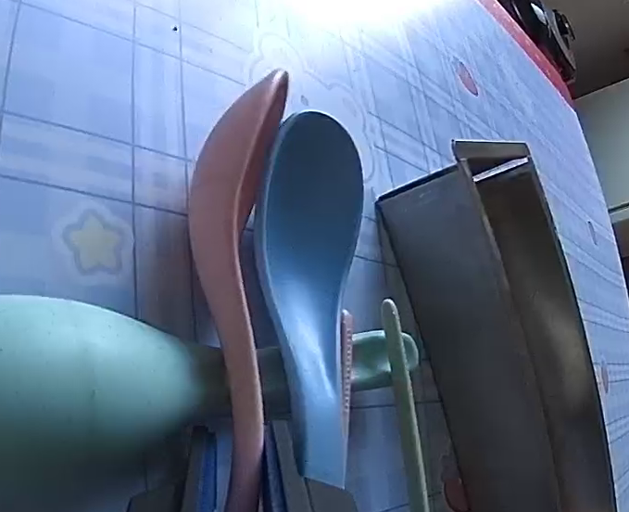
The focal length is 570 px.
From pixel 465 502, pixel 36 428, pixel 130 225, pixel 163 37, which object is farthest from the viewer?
pixel 465 502

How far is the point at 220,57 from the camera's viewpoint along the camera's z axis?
16.7 centimetres

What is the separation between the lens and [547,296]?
0.803 ft

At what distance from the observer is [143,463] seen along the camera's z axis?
0.354ft

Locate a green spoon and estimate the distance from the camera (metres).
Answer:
[13,398], 0.075 metres

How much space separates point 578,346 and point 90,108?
0.715ft

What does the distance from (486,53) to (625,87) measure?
1.68m

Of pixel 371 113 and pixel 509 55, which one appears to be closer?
pixel 371 113

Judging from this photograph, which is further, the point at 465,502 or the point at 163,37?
the point at 465,502

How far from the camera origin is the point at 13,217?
0.10 meters

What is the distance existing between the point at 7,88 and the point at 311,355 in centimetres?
9.0

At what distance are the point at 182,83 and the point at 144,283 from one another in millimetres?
61

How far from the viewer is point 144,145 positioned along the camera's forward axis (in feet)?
0.44

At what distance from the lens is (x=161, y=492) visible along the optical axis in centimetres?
8.9

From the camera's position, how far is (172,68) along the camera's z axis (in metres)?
0.15

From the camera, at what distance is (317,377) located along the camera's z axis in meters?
0.12

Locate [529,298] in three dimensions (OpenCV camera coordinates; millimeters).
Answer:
(98, 17, 250)

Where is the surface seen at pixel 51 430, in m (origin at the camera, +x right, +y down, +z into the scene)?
(-0.040, 0.027, 0.079)
